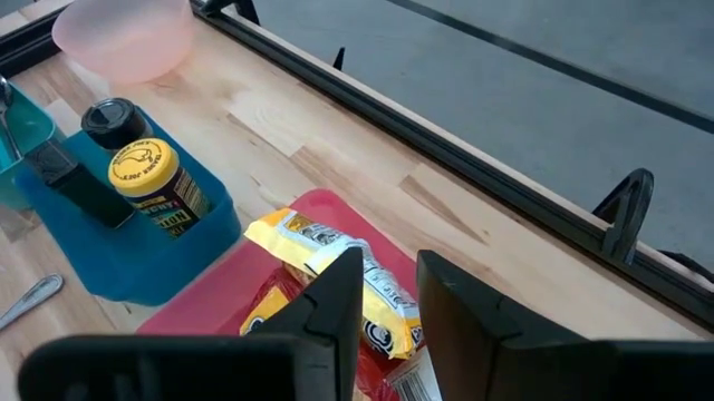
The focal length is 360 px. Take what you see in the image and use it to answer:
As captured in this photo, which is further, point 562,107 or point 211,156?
point 562,107

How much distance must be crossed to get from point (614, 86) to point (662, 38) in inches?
18.42

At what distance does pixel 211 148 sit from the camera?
0.42 metres

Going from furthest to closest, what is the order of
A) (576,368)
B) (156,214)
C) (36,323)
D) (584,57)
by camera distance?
1. (584,57)
2. (36,323)
3. (156,214)
4. (576,368)

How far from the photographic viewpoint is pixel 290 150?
413 mm

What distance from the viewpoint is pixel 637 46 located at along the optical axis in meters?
1.76

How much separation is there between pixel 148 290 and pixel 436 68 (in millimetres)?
1744

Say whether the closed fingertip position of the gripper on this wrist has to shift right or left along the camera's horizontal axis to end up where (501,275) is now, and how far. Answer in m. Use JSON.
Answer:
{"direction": "right", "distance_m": 0.116}

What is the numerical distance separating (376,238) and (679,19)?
8.037 feet

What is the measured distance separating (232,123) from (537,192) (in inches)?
13.75

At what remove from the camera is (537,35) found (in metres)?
1.87

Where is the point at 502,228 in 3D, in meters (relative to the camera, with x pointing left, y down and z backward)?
(-0.137, 0.024, -0.344)

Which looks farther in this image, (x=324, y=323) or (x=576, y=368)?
(x=324, y=323)

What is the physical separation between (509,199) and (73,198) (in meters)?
0.40

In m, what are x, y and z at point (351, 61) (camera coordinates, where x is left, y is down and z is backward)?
(0.032, -0.724, -1.850)

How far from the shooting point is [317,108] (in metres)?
0.45

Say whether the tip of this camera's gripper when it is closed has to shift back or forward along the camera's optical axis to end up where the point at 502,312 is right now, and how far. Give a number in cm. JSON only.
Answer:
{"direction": "back", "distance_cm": 4.3}

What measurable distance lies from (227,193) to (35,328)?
8.49 inches

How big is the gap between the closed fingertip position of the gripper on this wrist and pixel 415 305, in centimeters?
10.9

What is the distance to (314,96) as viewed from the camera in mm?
457

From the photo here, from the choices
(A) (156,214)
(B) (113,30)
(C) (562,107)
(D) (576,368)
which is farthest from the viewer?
(C) (562,107)

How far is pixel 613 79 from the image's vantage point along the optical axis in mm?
1648

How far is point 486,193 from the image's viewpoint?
1.198ft

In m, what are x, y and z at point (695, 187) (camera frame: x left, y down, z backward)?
(-1.238, -0.058, -1.321)

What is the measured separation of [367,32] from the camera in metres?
1.99

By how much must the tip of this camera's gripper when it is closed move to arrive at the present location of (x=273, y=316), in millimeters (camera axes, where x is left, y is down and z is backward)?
(26, 2, 44)

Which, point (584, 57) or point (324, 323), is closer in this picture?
point (324, 323)
